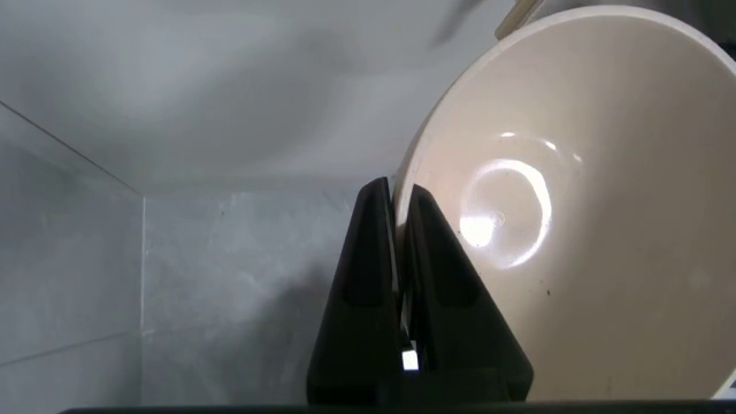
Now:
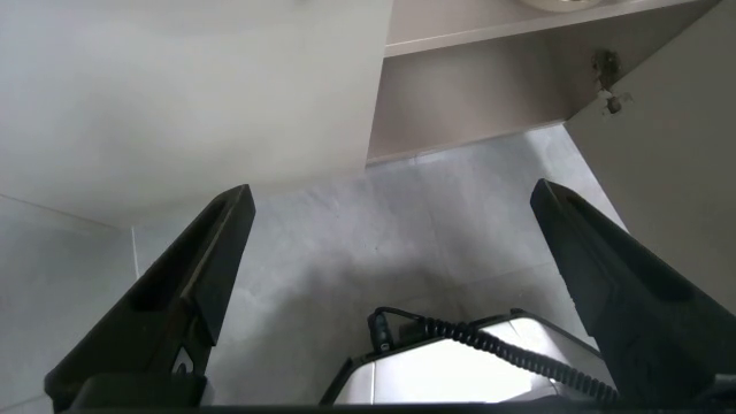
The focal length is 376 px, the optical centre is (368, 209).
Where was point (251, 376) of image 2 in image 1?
[242, 357]
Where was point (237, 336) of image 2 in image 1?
[234, 316]
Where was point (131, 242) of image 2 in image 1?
[146, 210]
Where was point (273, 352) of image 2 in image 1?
[266, 337]
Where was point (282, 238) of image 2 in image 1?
[292, 231]
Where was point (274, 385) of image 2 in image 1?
[262, 369]
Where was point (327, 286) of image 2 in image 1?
[326, 282]
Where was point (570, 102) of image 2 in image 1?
hidden
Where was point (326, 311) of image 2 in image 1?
[322, 305]
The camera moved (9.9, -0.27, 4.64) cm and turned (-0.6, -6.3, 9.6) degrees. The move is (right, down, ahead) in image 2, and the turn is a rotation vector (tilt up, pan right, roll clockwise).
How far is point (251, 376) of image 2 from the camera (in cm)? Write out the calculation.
Match in image 1: (242, 357)
Lens distortion: small
Corrected for the turn = (242, 357) rotated by (0.6, 6.3, -9.6) degrees = (312, 364)
Shift in x = 312 - 251 = 61 px
Pixels from centre = 312 - 368 = -56 px
Depth = (focal length * move right - pixels from centre * move ahead) / shift = (376 * 9.9 - (-56) * 4.64) / 61 = (3722.4 - (-259.84)) / 61 = 3982.24 / 61 = 65.3 cm
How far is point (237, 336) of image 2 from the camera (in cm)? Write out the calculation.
Match in image 1: (234, 316)
Lens distortion: small
Corrected for the turn = (234, 316) rotated by (0.6, 6.3, -9.6) degrees = (298, 325)
Shift in x = 298 - 237 = 61 px
Pixels from centre = 298 - 368 = -70 px
Depth = (focal length * move right - pixels from centre * move ahead) / shift = (376 * 9.9 - (-70) * 4.64) / 61 = (3722.4 - (-324.8)) / 61 = 4047.2 / 61 = 66.3 cm
